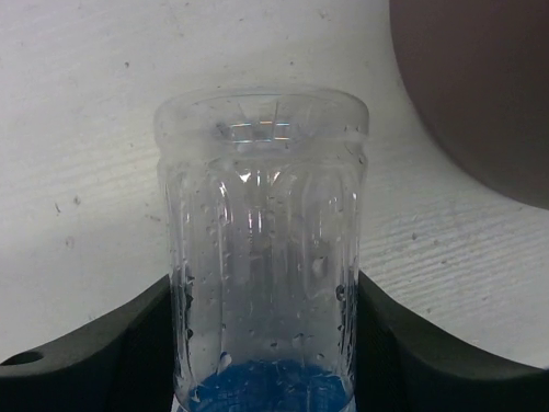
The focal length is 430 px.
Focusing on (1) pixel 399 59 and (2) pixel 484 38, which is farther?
(1) pixel 399 59

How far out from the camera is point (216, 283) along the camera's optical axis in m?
0.133

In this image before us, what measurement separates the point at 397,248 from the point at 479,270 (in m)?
0.035

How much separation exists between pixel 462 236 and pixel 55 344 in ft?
0.476

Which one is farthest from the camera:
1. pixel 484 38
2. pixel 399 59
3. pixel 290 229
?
pixel 399 59

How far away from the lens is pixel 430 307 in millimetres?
169

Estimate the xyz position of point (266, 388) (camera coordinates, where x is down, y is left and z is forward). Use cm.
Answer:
(5.0, 0.2, 11.5)

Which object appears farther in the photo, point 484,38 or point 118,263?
point 118,263

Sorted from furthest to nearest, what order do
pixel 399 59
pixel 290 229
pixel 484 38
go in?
1. pixel 399 59
2. pixel 290 229
3. pixel 484 38

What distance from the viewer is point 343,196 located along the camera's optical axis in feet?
0.514

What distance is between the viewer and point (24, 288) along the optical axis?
166 millimetres

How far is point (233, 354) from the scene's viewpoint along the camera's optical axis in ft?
0.398

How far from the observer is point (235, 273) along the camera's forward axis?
0.132 m

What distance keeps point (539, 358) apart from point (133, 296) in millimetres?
169

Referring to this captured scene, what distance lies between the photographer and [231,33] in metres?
0.160

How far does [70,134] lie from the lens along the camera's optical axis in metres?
0.162

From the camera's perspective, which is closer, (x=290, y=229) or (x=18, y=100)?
(x=290, y=229)

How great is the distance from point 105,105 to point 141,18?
34mm

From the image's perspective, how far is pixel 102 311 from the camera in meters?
0.167

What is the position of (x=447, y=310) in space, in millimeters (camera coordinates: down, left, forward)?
(43, -70, 169)

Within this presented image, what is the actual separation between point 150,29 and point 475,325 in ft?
0.561

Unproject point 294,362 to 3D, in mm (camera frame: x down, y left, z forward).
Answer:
(45, -6, 121)
